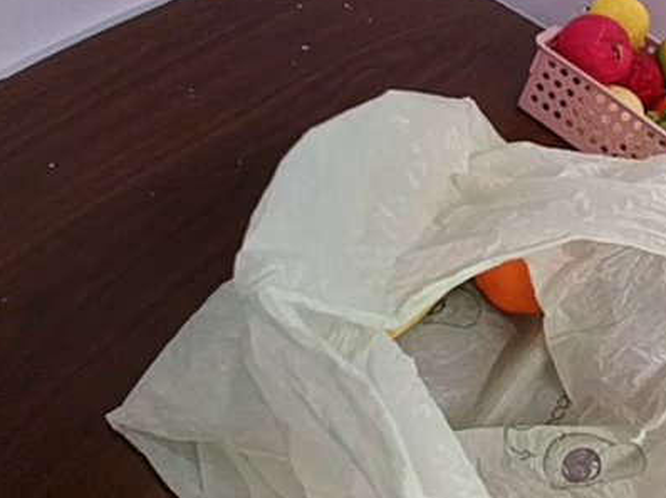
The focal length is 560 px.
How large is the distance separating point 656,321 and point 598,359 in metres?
0.043

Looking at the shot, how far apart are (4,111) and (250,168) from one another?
0.235 m

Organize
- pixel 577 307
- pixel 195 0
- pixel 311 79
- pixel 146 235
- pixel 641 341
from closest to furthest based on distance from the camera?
pixel 641 341 → pixel 577 307 → pixel 146 235 → pixel 311 79 → pixel 195 0

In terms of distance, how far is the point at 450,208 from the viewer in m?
0.271

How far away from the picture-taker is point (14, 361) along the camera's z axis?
0.316 metres

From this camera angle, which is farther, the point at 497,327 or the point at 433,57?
the point at 433,57

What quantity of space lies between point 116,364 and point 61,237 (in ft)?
0.357

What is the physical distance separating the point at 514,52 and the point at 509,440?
499mm

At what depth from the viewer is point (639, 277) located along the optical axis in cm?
30.6

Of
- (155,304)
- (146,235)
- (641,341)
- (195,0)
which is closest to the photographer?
(641,341)

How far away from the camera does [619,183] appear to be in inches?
8.89

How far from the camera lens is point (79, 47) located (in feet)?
1.646

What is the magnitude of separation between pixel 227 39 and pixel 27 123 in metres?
0.218

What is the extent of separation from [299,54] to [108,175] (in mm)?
236

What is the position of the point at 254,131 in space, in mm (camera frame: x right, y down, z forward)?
(-68, -98, 468)

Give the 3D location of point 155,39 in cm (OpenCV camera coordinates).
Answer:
(-18.4, -20.7, 52.6)

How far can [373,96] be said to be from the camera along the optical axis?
53.0cm

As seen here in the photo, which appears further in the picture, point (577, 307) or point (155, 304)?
point (155, 304)

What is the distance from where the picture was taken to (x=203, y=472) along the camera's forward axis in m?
0.293

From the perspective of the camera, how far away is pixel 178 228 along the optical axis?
0.397 m

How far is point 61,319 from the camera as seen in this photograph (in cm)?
34.0

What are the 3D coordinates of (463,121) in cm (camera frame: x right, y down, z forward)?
(7.4, -7.3, 31.1)

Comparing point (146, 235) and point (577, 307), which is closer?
point (577, 307)
